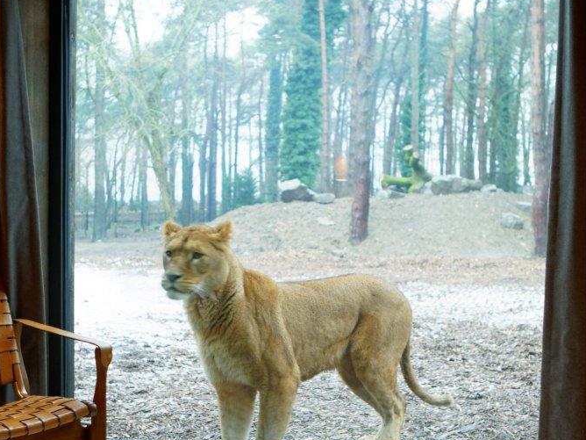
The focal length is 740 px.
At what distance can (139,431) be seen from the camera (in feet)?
10.2

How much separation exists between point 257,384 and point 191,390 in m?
0.30

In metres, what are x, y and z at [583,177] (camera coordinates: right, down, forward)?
(0.81, -0.12, 2.12)

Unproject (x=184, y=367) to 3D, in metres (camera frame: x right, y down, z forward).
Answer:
(-0.45, 0.62, 3.08)

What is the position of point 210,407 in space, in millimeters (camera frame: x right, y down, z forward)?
(-339, 776, 3032)

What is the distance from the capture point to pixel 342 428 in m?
2.85

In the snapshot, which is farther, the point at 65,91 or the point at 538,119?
the point at 65,91

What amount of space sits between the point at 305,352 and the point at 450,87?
1.14 meters

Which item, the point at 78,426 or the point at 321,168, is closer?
the point at 78,426

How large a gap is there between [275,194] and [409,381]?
879 mm

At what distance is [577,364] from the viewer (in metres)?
2.09

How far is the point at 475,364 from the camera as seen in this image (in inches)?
105

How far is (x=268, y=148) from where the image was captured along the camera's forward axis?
295 cm

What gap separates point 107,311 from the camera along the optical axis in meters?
3.24

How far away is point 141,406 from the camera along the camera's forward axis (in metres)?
3.13

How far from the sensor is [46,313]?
3129mm

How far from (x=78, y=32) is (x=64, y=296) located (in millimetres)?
1179

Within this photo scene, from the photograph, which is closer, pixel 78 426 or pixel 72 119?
pixel 78 426

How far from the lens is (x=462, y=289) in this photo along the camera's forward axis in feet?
8.90

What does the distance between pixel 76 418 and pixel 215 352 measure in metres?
0.72

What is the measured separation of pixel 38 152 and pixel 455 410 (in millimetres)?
2024
